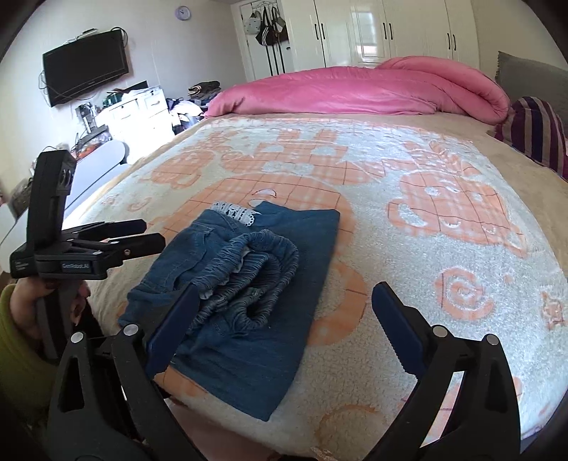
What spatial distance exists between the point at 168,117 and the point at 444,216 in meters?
1.944

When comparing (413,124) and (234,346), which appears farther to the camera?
(413,124)

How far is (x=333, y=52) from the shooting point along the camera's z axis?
1.951 m

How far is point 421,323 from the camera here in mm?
67

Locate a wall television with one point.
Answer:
(85, 71)

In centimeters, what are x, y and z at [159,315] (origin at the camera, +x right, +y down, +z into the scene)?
(-5.0, 3.6, 7.2)

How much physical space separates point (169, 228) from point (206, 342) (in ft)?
0.720

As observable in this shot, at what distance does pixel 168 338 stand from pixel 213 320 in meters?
0.117

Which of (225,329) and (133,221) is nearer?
(225,329)

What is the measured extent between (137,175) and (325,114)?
2.283 ft

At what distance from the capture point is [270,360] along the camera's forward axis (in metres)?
0.155

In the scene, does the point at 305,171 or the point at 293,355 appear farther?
the point at 305,171

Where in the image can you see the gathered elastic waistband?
(249,270)

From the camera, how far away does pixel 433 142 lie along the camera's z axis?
444 mm

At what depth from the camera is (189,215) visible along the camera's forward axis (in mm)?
346

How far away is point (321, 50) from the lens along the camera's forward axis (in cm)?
198.0

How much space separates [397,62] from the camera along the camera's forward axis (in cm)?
83.7

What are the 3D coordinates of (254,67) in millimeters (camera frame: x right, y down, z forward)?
(-492, -2591, 2859)

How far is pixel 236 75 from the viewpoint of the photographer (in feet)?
9.005
